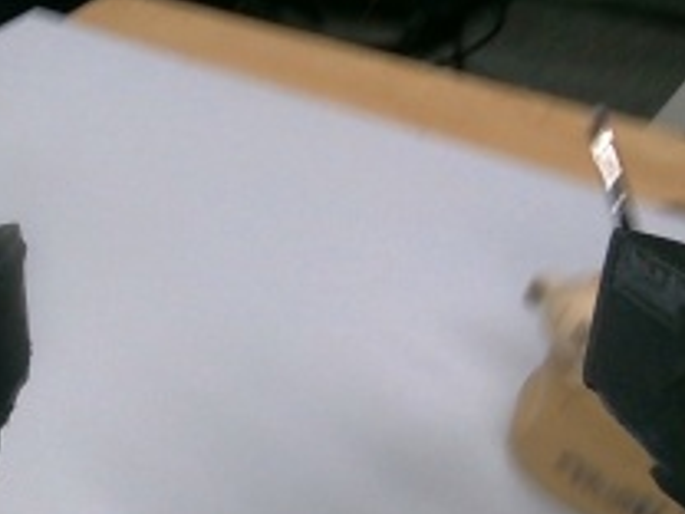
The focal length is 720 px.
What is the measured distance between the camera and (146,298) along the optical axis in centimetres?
36.5

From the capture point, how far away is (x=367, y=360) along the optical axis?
1.095 feet

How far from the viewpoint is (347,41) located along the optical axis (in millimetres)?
1623

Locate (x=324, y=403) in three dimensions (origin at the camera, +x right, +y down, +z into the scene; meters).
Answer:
(-0.009, 0.064, 0.318)

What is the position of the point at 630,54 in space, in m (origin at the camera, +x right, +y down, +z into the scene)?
(0.627, -0.450, 1.674)

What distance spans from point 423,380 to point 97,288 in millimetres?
176

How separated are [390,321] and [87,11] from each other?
48.4cm

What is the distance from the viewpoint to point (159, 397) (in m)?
0.32

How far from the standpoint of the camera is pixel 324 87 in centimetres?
53.4

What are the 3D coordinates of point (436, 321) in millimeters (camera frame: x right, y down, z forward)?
(42, 30, 348)

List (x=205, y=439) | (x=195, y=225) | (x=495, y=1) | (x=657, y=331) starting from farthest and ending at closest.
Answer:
(x=495, y=1)
(x=195, y=225)
(x=205, y=439)
(x=657, y=331)

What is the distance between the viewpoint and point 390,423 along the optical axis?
1.019 feet

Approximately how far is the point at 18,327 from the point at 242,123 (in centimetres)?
40.1

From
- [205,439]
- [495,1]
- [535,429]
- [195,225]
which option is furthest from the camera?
[495,1]

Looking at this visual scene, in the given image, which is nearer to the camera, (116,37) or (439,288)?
(439,288)

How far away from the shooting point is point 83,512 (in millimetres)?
283

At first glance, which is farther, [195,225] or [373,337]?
[195,225]

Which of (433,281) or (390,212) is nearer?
(433,281)

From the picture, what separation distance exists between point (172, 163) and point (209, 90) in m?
0.08

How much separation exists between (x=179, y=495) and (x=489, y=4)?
1.70m

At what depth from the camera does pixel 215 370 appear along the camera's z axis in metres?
0.33

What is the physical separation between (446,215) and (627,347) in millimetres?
308

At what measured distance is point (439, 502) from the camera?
28.6cm
